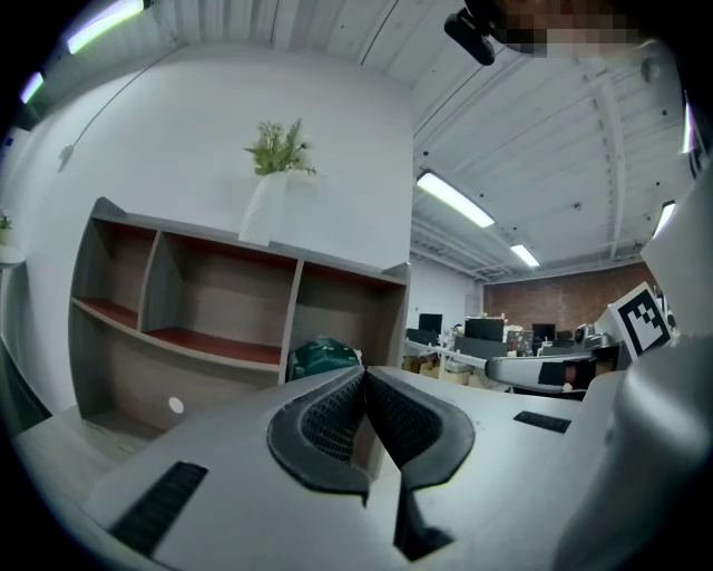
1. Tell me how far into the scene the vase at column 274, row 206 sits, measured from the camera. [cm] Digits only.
33.1
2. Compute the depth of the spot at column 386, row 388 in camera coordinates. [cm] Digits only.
8.8
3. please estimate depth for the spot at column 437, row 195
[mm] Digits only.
1533
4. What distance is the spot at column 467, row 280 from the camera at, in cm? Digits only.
445.5
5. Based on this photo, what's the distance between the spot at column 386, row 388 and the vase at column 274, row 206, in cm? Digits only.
39.5
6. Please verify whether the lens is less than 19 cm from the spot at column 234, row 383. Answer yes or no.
no
